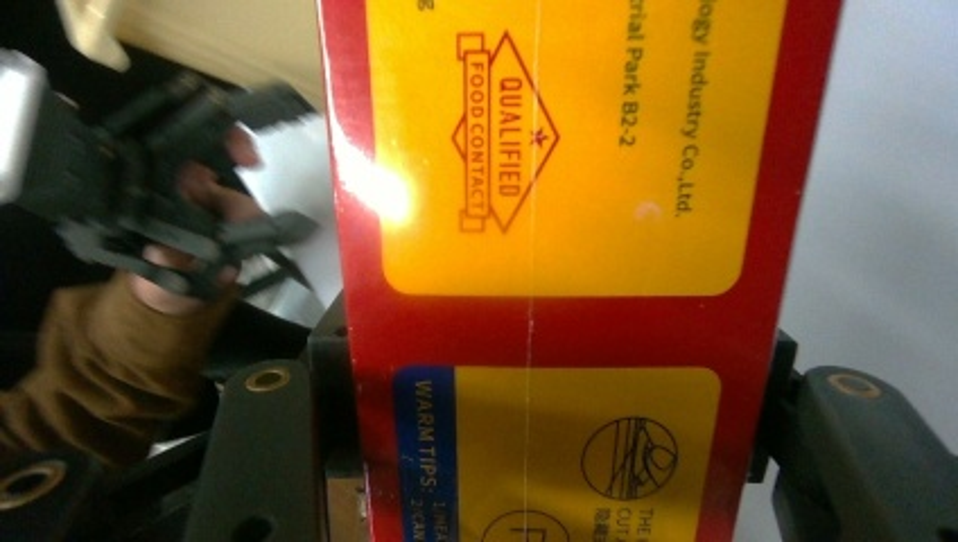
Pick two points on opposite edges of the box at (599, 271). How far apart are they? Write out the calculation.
True size ≈ 5.7 cm
Edge pixels: (344, 271), (785, 271)
Apparent size = 785 − 344 = 441 px
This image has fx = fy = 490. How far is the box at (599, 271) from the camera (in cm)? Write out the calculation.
Depth = focal length × true size ÷ apparent size = 490 × 5.7 ÷ 441 = 6.3 cm
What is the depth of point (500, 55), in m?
0.055
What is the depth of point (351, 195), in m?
0.062
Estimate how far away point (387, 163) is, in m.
0.060
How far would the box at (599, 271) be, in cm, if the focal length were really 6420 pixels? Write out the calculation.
Depth = focal length × true size ÷ apparent size = 6420 × 5.7 ÷ 441 = 83.0 cm
